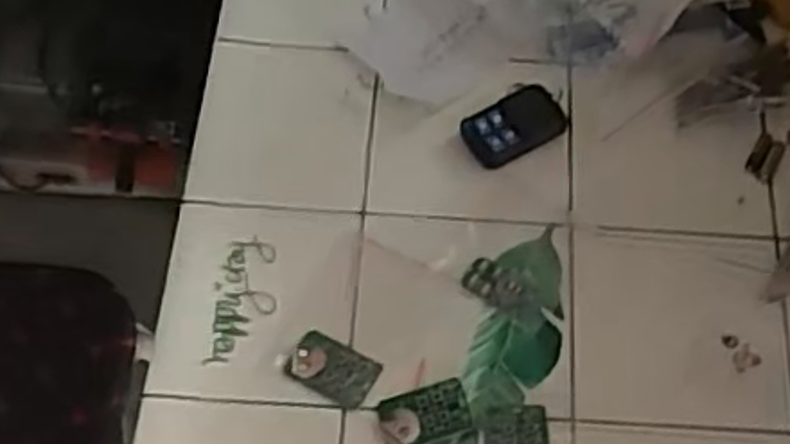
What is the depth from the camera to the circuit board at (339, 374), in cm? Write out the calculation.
Edge pixels: (292, 347), (371, 391)
Real size across the line of sight ≈ 4.7 cm
Apparent size = √((371 − 292)² + (391 − 347)²) = 90 px
Focal length ≈ 1010 px
Distance from the camera = focal length × real size ÷ apparent size = 1010 × 4.7 ÷ 90 = 52.7 cm
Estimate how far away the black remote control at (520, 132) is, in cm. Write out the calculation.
Edge pixels: (468, 152), (558, 101)
Real size across the line of sight ≈ 6.1 cm
Apparent size = √((558 − 468)² + (152 − 101)²) = 103 px
Distance from the camera = focal length × real size ÷ apparent size = 1010 × 6.1 ÷ 103 = 59.8 cm
